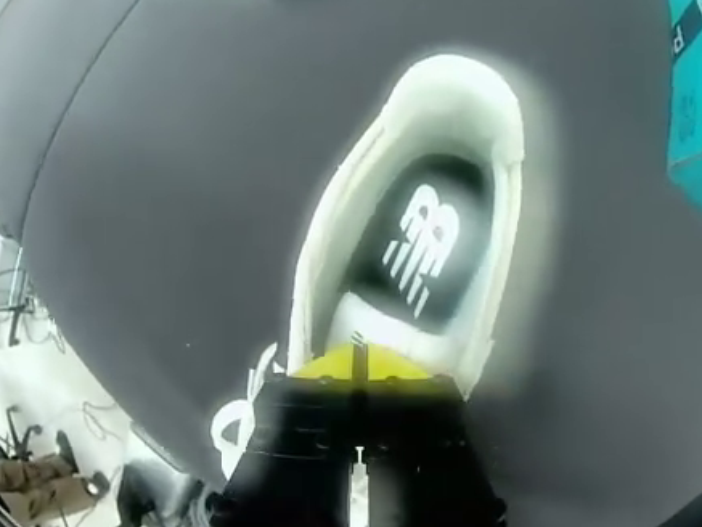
The estimated depth of the spot at (161, 23) from the camera is twenty-five centimetres.
Along the camera's viewing axis, the spot at (150, 16) is twenty-five centimetres out.
In this image, the depth of the spot at (217, 251) is roughly twenty-three centimetres.
The spot at (421, 214) lies at a distance from the spot at (161, 23) of about thirty-four centimetres.
The camera is separated from the spot at (261, 158) by twenty-two centimetres.
